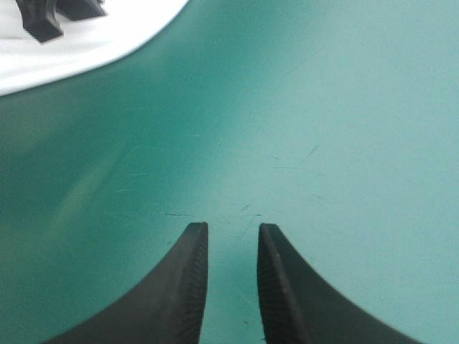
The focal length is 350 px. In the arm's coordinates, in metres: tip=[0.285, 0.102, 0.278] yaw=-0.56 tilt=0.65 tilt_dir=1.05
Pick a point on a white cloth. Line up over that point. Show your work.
White cloth: pixel (91, 43)
Spot straight below the gripper: (234, 255)
Gap right in the picture ≈ -0.153 m
Gap up in the picture ≈ 0.211 m
Picture right, in the arm's axes = (cos(yaw), sin(yaw)) = (cos(-0.56), sin(-0.56)) = (0.847, -0.531)
Picture up, in the arm's axes = (-sin(yaw), cos(yaw)) = (0.531, 0.847)
Move = gap right * picture right + gap up * picture up = -0.153 * (0.847, -0.531) + 0.211 * (0.531, 0.847) = (-0.018, 0.260) m
New position = tip + move = (0.285, 0.102) + (-0.018, 0.260) = (0.267, 0.362) m
Distance to move = sqrt((-0.018)^2 + 0.260^2) = 0.261 m
Already lined up (within 0.02 m)? 0.261 >= 0.02, so no
